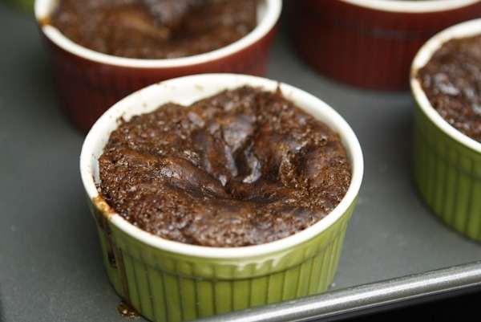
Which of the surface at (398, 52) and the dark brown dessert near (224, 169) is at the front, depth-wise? The dark brown dessert near (224, 169).
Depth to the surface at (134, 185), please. 0.328 m.
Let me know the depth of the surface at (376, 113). 0.427 m.
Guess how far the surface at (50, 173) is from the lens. 0.396 m.
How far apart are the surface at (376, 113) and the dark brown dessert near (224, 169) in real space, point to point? 0.099 m.
